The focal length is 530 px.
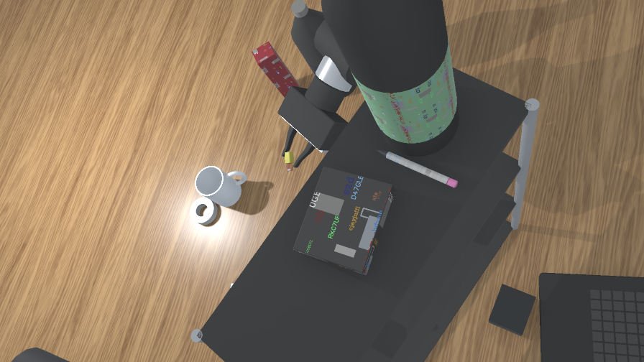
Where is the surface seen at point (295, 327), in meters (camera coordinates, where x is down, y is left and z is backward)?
(0.158, 0.029, -0.569)

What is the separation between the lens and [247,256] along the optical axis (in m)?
1.240

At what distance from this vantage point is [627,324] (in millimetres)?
960

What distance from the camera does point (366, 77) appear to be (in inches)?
17.13

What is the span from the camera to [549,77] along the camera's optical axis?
115.7cm

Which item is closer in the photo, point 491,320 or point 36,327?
point 491,320

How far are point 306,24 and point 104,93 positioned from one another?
0.771 metres

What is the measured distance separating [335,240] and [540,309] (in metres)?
0.629

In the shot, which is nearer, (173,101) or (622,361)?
(622,361)

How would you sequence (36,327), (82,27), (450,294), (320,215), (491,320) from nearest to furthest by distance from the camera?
(320,215)
(450,294)
(491,320)
(36,327)
(82,27)

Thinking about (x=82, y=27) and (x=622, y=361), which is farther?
(x=82, y=27)

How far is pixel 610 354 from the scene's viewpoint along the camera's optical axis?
954mm

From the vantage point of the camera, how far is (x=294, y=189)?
1.258 m

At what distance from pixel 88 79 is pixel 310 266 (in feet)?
4.145

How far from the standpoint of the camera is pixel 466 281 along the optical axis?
1067mm

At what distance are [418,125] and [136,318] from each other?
1015 millimetres

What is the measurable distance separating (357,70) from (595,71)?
35.56 inches

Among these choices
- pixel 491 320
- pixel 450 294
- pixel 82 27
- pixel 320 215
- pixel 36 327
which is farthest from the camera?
pixel 82 27

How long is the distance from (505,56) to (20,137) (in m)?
1.379

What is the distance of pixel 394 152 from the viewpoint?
1.959 ft

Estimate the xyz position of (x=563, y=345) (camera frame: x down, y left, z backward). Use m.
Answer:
(0.305, -0.446, -0.980)

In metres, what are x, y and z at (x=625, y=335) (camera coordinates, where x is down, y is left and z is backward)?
(0.278, -0.548, -0.956)

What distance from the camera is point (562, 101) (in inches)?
44.58
